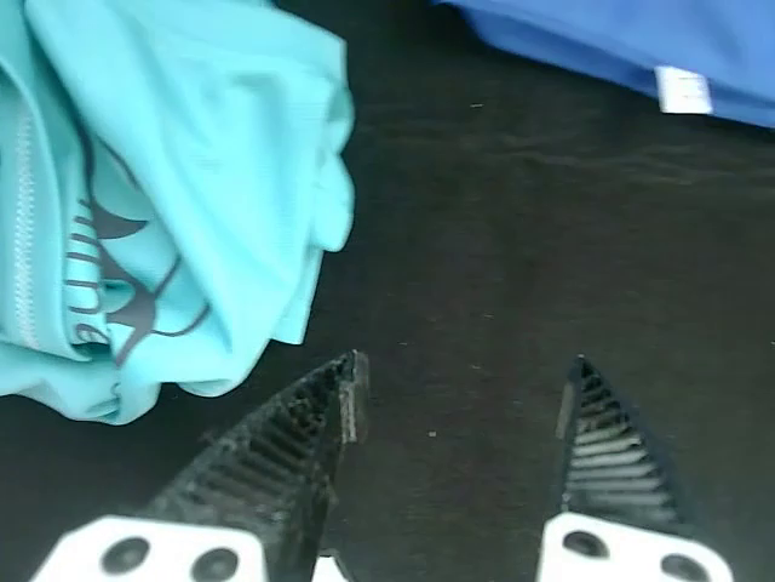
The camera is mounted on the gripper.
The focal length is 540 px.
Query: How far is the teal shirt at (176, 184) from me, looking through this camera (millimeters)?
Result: Approximately 165 millimeters.
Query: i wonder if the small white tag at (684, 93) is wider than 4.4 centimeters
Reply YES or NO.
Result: NO.
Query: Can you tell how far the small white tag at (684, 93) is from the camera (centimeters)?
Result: Approximately 19.8 centimeters.
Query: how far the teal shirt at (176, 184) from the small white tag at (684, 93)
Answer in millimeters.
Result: Approximately 178 millimeters.
